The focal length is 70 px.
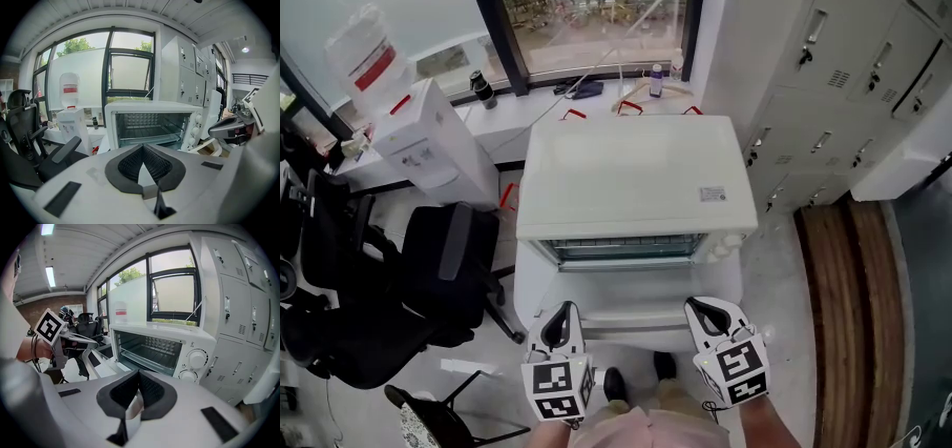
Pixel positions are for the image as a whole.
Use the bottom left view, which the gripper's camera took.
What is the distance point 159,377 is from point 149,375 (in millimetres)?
14

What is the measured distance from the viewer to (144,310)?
1399 millimetres

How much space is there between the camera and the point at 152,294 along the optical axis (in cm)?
116.7

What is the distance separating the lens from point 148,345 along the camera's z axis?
1.691ft

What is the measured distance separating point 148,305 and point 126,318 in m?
0.504

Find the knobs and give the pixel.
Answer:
[197, 358]

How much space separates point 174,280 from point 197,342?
4.699 feet

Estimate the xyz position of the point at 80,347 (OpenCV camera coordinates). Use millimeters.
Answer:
(-174, 31, 154)

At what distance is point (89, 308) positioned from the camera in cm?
256.3

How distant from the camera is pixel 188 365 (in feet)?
0.462

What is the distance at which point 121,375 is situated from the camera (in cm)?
8.9

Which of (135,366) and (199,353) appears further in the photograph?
(135,366)

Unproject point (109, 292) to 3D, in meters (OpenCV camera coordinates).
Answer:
(-1.070, -1.591, 1.923)

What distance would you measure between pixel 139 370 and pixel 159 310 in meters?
1.440

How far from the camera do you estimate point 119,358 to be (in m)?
0.395

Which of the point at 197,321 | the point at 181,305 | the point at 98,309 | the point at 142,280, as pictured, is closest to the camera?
the point at 197,321

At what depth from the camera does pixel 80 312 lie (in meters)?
2.530

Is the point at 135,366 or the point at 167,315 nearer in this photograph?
the point at 135,366
